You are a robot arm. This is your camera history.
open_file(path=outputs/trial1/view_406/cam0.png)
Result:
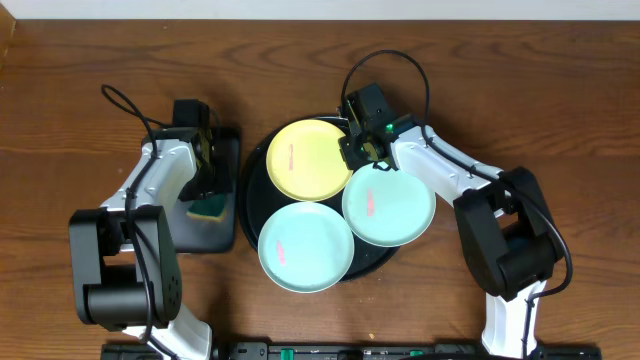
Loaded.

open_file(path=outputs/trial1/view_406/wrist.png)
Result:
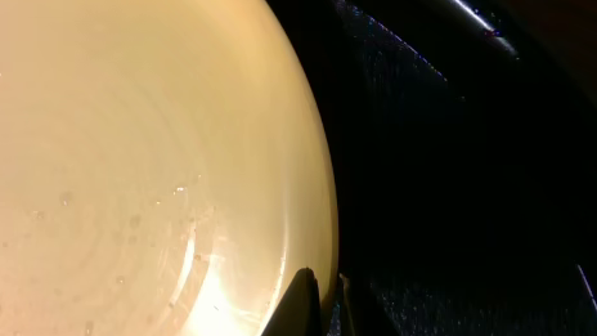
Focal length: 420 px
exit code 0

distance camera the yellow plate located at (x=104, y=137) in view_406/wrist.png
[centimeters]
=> 12.0 cm
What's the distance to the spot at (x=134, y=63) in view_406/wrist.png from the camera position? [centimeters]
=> 11.7 cm
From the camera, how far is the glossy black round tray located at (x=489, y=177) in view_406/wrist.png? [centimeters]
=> 10.6 cm
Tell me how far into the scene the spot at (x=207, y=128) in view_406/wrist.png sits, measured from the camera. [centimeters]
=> 11.3 cm
